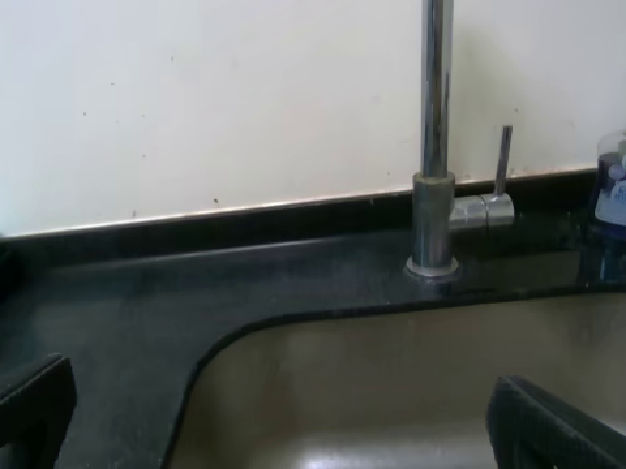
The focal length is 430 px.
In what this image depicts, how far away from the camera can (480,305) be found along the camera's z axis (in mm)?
351

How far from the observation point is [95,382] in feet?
1.080

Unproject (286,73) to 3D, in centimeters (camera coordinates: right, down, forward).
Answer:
(-2.9, -16.9, 44.8)

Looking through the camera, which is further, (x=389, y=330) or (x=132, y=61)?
(x=132, y=61)

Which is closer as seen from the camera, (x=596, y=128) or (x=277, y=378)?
(x=277, y=378)

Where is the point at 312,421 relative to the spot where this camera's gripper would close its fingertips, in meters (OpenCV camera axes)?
(0.006, 0.095, 0.199)

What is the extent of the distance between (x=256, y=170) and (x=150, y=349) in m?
0.230

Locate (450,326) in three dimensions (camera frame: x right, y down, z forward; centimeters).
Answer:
(10.8, 7.3, 34.5)

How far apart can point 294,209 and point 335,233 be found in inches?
2.26

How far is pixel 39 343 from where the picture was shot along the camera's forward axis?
0.383 m

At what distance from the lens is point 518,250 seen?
440mm

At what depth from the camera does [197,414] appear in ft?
0.980

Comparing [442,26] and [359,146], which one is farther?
[359,146]

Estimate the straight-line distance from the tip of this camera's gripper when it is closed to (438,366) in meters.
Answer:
0.257

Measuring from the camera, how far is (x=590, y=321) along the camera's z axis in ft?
1.122

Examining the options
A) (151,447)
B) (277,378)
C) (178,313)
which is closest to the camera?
(151,447)

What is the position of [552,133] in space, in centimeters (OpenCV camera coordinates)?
(26.3, -11.2, 49.2)

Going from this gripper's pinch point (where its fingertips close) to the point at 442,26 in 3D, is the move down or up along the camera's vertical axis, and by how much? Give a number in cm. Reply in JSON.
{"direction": "up", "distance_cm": 20.0}

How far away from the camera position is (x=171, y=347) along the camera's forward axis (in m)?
0.358

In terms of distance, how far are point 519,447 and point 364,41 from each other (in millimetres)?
426

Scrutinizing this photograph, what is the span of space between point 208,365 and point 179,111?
27.5cm

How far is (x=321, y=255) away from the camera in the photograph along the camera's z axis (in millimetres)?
472

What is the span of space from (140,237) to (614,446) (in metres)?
0.499

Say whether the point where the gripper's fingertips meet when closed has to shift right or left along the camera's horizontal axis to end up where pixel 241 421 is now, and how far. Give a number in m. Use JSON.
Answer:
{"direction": "left", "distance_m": 0.045}

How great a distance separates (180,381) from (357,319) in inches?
5.89

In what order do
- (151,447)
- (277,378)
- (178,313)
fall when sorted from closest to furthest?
(151,447), (277,378), (178,313)

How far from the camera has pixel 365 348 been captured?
1.114 ft
